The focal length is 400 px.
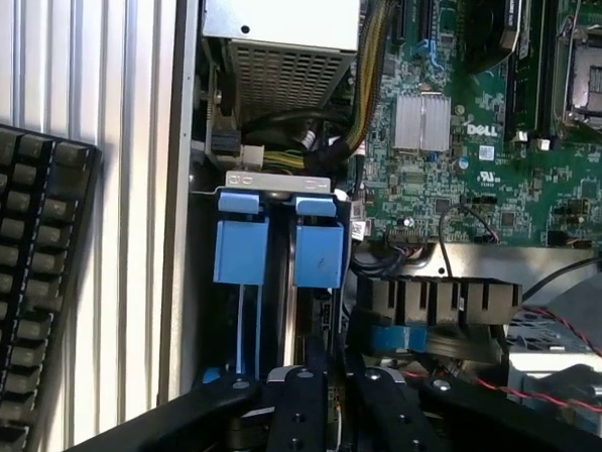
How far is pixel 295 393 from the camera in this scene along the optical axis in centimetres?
10.0

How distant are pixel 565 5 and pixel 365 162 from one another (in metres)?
0.216

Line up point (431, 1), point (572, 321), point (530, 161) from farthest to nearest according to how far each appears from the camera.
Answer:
point (530, 161), point (431, 1), point (572, 321)

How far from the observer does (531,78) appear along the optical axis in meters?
0.300

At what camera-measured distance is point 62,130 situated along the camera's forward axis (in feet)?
1.010

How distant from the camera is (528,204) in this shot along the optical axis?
0.331 metres

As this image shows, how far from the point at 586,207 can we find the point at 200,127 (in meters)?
0.316

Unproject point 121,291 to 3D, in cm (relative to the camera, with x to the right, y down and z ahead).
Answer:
(-14.5, 5.3, 31.9)

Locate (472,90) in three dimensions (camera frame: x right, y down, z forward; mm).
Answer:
(140, -111, 322)

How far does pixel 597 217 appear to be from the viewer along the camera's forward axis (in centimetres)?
33.9

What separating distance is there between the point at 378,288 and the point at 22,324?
0.247 meters

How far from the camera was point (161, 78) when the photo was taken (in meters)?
0.316

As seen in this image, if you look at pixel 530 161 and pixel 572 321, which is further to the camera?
pixel 530 161

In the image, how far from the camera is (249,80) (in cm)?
20.0

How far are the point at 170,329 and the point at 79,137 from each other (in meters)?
0.229

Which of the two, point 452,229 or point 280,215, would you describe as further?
point 452,229

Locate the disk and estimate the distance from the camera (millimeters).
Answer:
(320,253), 171 millimeters

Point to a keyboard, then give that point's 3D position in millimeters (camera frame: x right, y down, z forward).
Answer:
[28,281], at (-191, 39, 275)

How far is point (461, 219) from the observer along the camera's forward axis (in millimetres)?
324
